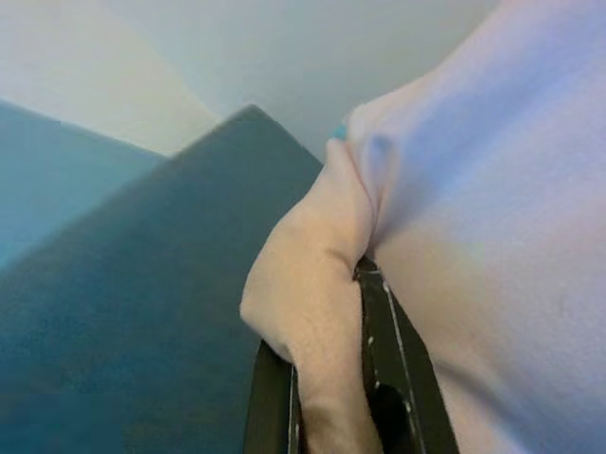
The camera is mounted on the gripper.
* **more remote of the surface at (428, 154) and the surface at (277, 384):** The surface at (428, 154).
* **closer: the surface at (435, 384) or the surface at (428, 200):** The surface at (435, 384).
* **the surface at (420, 409) observed depth:** 2.5 in.
* **est. distance the surface at (420, 409) to the surface at (428, 154):** 2.3 in.
